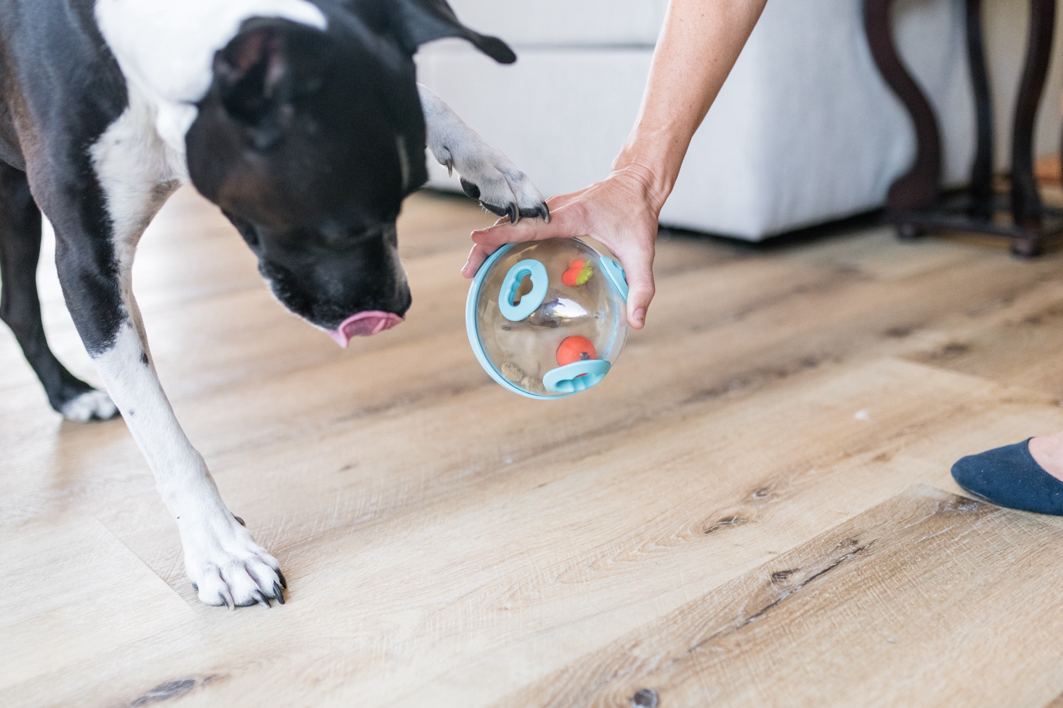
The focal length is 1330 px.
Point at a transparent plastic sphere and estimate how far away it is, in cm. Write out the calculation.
Position in the image: (546, 315)
Endpoints: (476, 351), (623, 279)
Span in the image = √((623 − 476)² + (351 − 279)²) = 164 px
Real span ≈ 11.8 cm
Depth = focal length × real span ÷ span in the image = 1330 × 11.8 ÷ 164 = 95.7 cm
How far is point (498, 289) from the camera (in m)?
0.96
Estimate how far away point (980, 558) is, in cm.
88.8
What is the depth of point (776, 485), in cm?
99.9
